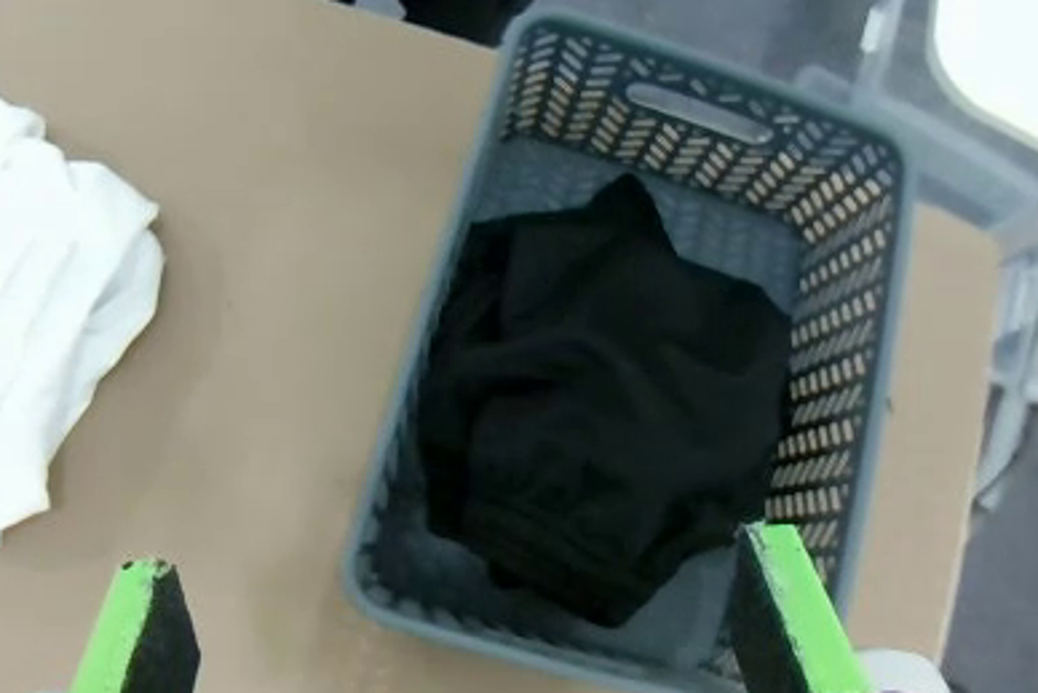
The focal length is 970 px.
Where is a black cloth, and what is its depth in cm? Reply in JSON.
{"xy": [603, 381], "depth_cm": 40.5}
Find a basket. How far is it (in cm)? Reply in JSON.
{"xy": [782, 193], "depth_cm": 55.8}
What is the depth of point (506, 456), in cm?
41.3
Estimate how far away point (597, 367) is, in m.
0.406
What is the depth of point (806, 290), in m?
0.559
